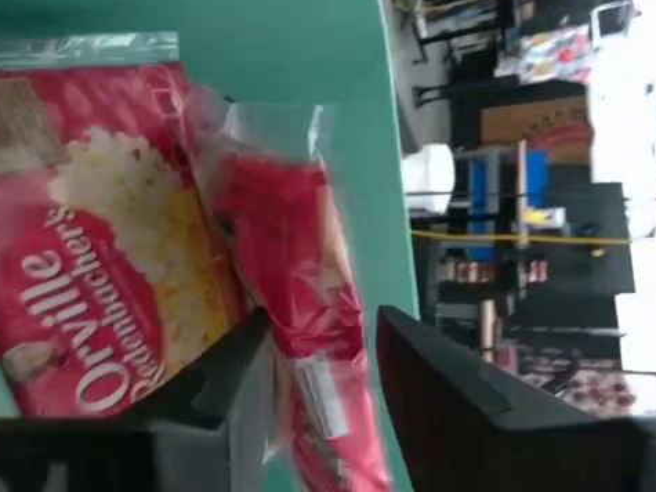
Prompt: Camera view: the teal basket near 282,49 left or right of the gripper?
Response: left

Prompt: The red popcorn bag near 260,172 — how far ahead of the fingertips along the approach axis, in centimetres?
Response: 0.7cm

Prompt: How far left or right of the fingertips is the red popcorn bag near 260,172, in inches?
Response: left by 0.7in

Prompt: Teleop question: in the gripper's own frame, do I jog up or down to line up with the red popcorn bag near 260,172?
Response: up

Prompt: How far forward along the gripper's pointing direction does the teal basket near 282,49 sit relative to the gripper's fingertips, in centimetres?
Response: 12.1cm

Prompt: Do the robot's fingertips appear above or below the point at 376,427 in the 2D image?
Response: above

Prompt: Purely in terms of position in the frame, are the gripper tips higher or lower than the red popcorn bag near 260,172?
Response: lower

